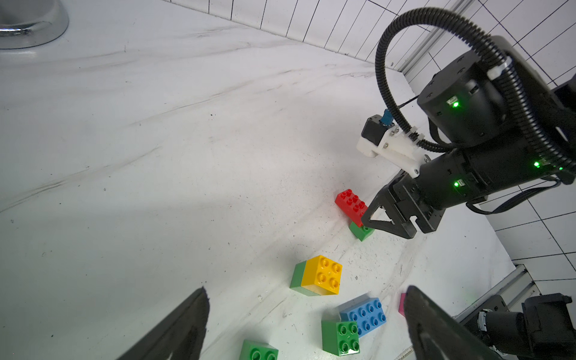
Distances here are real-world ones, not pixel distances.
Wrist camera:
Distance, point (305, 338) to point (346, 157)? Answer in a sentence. A string stretched from point (305, 338) to point (346, 157) would measure 313 mm.
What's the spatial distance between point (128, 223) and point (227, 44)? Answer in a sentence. The real-world distance between point (128, 223) and point (227, 44) is approximately 378 mm.
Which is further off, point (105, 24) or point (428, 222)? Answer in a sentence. Seen from the camera, of point (105, 24) and point (428, 222) the further one is point (105, 24).
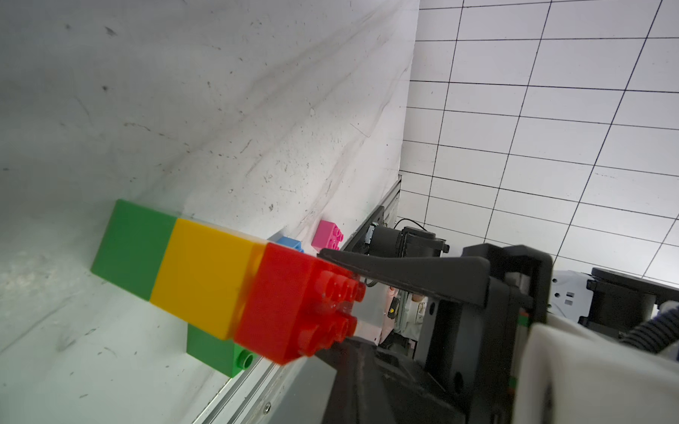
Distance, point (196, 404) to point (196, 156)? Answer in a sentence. A string stretched from point (196, 404) to point (196, 156) would measure 161 mm.
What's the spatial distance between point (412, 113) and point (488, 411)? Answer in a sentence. The real-world distance between point (412, 113) and point (488, 411) is approximately 640 mm.
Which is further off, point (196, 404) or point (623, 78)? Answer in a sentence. Seen from the camera, of point (196, 404) and point (623, 78) the further one is point (623, 78).
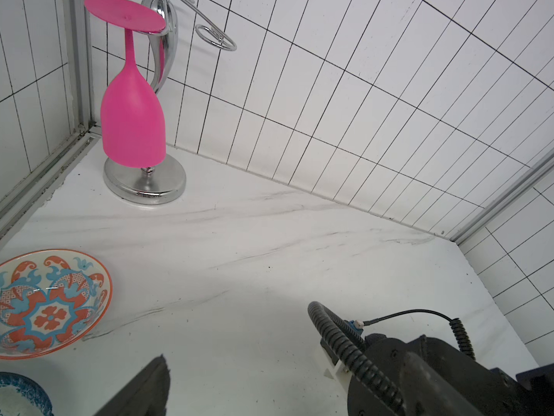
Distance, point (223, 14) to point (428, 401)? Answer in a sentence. A string stretched from point (223, 14) to point (428, 401) would measure 597 mm.
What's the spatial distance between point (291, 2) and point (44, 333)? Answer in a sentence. The real-world distance between point (291, 2) and point (44, 333) is approximately 607 mm.
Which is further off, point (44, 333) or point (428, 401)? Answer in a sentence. Seen from the camera, of point (44, 333) and point (428, 401) the further one is point (44, 333).
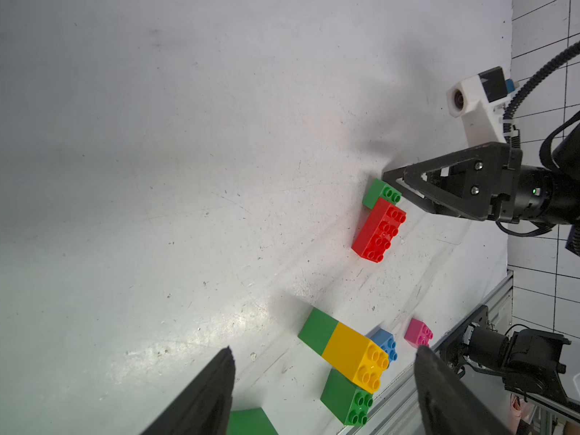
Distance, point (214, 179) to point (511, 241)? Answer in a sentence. A string stretched from point (214, 179) to point (511, 241) would measure 750 mm.
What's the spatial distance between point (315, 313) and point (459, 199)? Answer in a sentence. The real-world distance between point (315, 313) and point (459, 199) is approximately 171 mm.
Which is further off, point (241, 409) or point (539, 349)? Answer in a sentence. Seen from the camera, of point (241, 409) and point (539, 349) the further one is point (539, 349).
